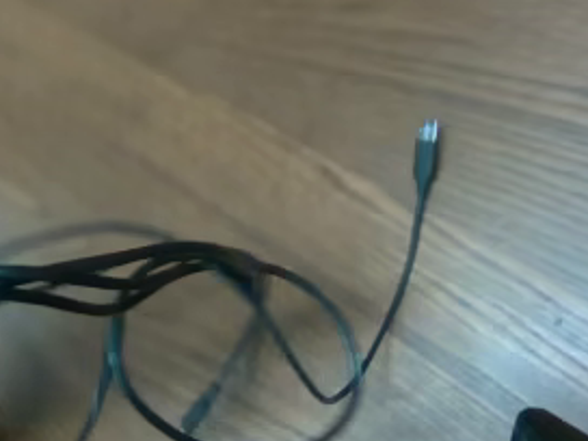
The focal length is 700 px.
[request] What's the as-the-crow-flies distance from point [563, 264] to point [42, 18]?
[a] 84 centimeters [b] 53 centimeters
[reply] [b]
[request] Find the depth of point [288, 145].
[a] 26 centimeters [b] 54 centimeters [c] 228 centimeters [d] 111 centimeters
[reply] [b]
[request] If I'm looking through this camera, how far away is point [42, 18]?
[a] 142 centimeters [b] 68 centimeters
[reply] [b]
[request] what is distance of point [437, 148] to the camera
[a] 49 centimeters [b] 31 centimeters
[reply] [a]
[request] distance from camera to point [388, 262]?
[a] 50 centimeters [b] 10 centimeters [c] 29 centimeters [d] 17 centimeters
[reply] [a]
